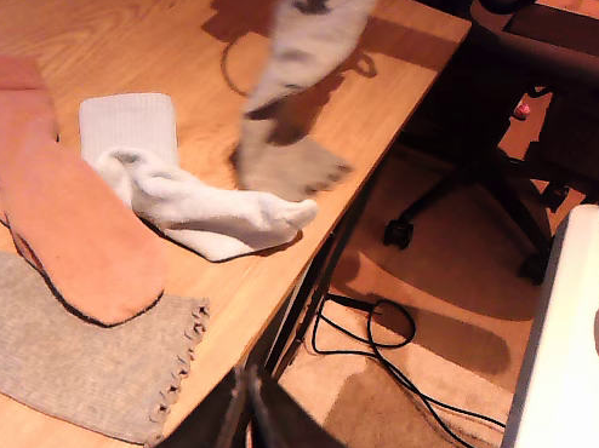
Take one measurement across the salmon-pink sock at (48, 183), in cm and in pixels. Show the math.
True span ≈ 5.4 cm
Opposite edges: (5, 214), (83, 160)
Span in the image = √((83 − 5)² + (214 − 160)²) = 95 px
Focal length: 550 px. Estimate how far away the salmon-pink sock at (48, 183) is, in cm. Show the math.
Depth = focal length × true span / span in the image = 550 × 5.4 / 95 = 31.3 cm
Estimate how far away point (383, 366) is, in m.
1.209
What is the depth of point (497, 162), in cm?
155.5
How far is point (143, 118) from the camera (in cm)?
41.4
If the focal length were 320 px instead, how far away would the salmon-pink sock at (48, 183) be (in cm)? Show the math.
Depth = focal length × true span / span in the image = 320 × 5.4 / 95 = 18.2 cm
